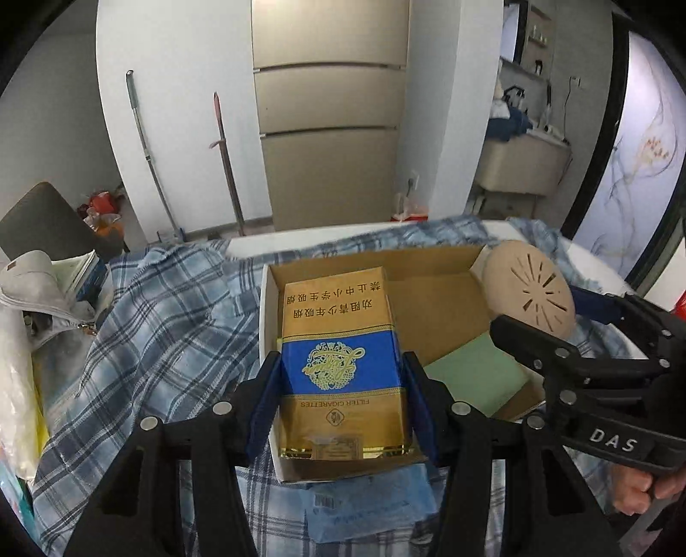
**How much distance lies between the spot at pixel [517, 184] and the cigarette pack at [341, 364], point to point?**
Roughly 164.0cm.

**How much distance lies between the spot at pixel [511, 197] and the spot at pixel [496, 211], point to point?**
Roughly 20.4cm.

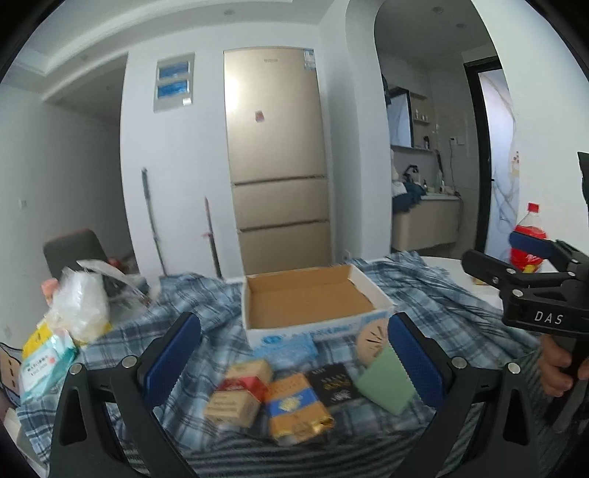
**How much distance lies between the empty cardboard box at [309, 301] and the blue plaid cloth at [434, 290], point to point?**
Roughly 25.7cm.

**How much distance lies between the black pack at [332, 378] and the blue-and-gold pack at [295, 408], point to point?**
Roughly 6.6cm.

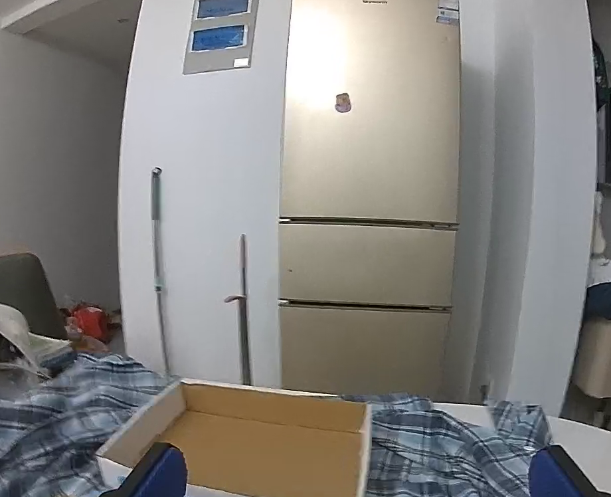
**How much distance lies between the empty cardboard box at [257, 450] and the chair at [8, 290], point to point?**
Roughly 95.5cm.

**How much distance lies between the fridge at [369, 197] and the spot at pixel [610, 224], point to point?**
Roughly 119.2cm.

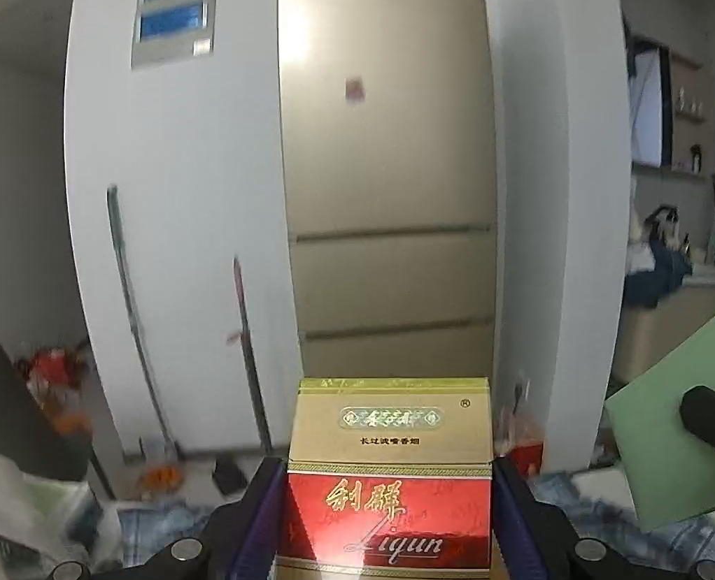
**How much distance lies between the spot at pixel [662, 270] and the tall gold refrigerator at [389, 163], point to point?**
Roughly 94.6cm.

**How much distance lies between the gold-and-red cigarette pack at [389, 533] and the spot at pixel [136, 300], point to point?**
Roughly 166.7cm.

